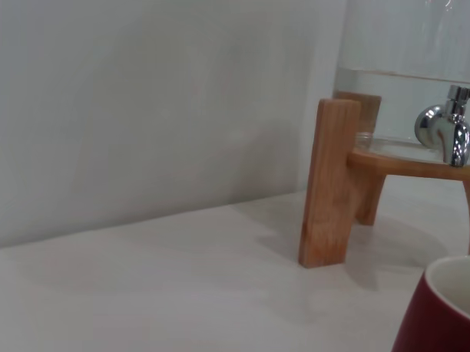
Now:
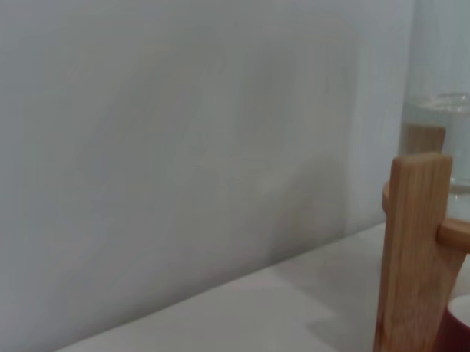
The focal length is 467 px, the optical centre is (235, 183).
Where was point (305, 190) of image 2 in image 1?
[263, 147]
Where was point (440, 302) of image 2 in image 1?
[349, 214]
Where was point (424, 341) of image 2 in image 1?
[336, 242]
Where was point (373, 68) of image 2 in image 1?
[325, 54]
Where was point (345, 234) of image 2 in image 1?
[295, 191]
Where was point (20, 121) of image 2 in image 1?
[47, 54]
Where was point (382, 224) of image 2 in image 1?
hidden
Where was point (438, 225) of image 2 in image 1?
[348, 153]
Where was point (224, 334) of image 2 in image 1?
[190, 239]
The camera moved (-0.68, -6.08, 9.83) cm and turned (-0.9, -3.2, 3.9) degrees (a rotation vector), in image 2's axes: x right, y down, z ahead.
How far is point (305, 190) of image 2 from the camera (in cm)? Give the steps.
Match in image 1: (263, 147)
Lens distortion: small
Corrected for the turn = (263, 147) rotated by (0.9, 3.2, -3.9) degrees = (287, 137)
Disparity in y = 137 - 190 = -53 px
Pixels from centre = 137 - 183 = -46 px
Depth = (focal length * move down - pixels from centre * move ahead) / disparity = (467 * (-6.08) - (-46) * 9.83) / (-53) = (-2839.36 - (-452.18)) / (-53) = -2387.18 / (-53) = 45.0 cm
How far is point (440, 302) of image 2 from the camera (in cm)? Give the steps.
Match in image 1: (349, 214)
Lens distortion: small
Corrected for the turn = (349, 214) rotated by (0.9, 3.2, -3.9) degrees = (379, 198)
Disparity in y = 198 - 302 = -104 px
Pixels from centre = 198 - 183 = 15 px
Depth = (focal length * move down - pixels from centre * move ahead) / disparity = (467 * (-6.08) - 15 * 9.83) / (-104) = (-2839.36 - 147.45) / (-104) = -2986.81 / (-104) = 28.7 cm
